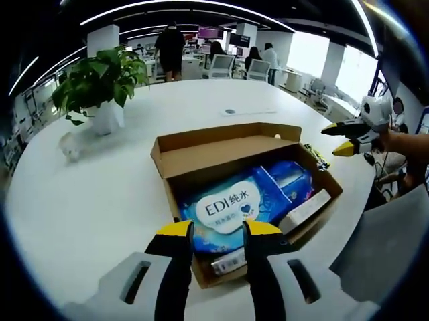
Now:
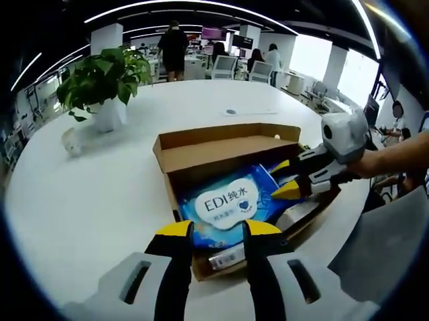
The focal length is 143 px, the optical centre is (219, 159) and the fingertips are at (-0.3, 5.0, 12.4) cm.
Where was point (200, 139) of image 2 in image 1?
[199, 141]
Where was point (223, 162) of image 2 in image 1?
[224, 165]
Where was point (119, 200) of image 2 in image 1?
[118, 205]
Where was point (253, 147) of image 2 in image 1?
[253, 148]
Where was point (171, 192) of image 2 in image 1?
[171, 197]
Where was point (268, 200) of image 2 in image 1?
[270, 203]
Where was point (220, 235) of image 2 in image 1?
[222, 240]
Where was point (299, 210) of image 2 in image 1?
[301, 213]
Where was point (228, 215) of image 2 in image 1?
[230, 219]
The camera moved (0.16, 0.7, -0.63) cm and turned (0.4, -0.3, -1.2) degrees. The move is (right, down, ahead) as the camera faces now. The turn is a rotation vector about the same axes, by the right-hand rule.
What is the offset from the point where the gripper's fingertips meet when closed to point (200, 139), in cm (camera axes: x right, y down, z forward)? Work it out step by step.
In image 1: (199, 141)
Lens distortion: small
With the camera's turn undone = (199, 141) rotated by (-0.4, 0.3, 1.2) degrees = (200, 142)
Disparity in y = 142 − 139 = 3 px, too small to triangulate
Estimated depth ≈ 36.1 cm
Right of the camera ≈ -4.8 cm
Down from the camera ≈ -5.2 cm
From the fingertips = (right, down, depth) − fingertips = (-4.8, -5.2, 36.1) − (-0.3, 5.0, 12.4) = (-4.5, -10.2, 23.7) cm
Is that point where the fingertips would close? no
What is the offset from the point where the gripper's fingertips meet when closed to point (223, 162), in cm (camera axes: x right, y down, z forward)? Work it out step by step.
In image 1: (224, 165)
Lens distortion: small
With the camera's turn undone = (224, 165) rotated by (-0.4, 0.3, 1.2) degrees = (225, 166)
Disparity in y = 166 − 162 = 4 px, too small to triangulate
Estimated depth ≈ 23.3 cm
Right of the camera = (x − centre x) × depth ÷ focal length = (223 − 219) × 23.3 ÷ 143 = 0.7 cm
Down from the camera = (y − centre y) × depth ÷ focal length = (162 − 159) × 23.3 ÷ 143 = 0.5 cm
From the fingertips = (right, down, depth) − fingertips = (0.7, 0.5, 23.3) − (-0.3, 5.0, 12.4) = (1.0, -4.5, 10.9) cm
Is that point where the fingertips would close? no
